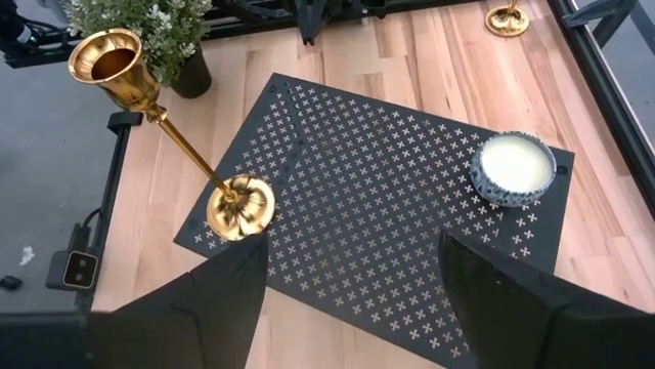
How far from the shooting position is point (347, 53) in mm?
565

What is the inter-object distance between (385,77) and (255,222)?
13.81 inches

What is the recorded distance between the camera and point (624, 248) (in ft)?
1.278

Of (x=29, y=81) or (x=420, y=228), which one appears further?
(x=29, y=81)

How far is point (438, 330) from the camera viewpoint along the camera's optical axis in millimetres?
259

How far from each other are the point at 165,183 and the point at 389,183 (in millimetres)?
360

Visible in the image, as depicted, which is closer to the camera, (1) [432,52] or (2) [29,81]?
(1) [432,52]

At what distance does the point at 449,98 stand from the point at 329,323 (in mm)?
366

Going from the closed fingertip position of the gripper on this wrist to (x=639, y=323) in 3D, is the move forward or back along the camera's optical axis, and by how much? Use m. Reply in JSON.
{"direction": "back", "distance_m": 0.063}

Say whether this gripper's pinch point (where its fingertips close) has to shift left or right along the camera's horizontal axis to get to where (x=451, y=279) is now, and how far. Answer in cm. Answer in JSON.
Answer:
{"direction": "right", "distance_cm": 2.7}

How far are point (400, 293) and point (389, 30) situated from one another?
18.64 inches

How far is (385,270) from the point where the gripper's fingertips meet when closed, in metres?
0.186

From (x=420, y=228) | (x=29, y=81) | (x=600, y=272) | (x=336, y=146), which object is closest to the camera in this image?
(x=420, y=228)

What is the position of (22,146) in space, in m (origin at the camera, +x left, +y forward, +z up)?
(1.572, 1.709, 0.213)

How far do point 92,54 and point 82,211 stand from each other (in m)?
1.673

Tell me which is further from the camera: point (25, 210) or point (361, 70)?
point (25, 210)

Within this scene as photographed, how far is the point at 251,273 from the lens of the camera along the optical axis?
8.1 centimetres

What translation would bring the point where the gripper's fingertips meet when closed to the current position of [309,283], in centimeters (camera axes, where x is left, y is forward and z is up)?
(2.3, 17.7, -6.4)

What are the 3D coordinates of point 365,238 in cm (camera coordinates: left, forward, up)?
(-3.7, 29.6, -4.6)

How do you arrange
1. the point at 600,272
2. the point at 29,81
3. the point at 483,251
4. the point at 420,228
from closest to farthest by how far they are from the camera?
the point at 483,251, the point at 420,228, the point at 600,272, the point at 29,81

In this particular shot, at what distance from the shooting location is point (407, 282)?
27.7 centimetres

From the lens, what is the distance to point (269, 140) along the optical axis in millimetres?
349

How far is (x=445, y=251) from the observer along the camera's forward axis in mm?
101

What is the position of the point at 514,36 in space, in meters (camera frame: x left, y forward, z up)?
(-0.310, 0.537, 0.246)

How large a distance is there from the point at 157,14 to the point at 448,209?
15.70 inches

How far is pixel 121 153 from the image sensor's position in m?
0.541

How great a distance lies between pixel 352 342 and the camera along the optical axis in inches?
15.10
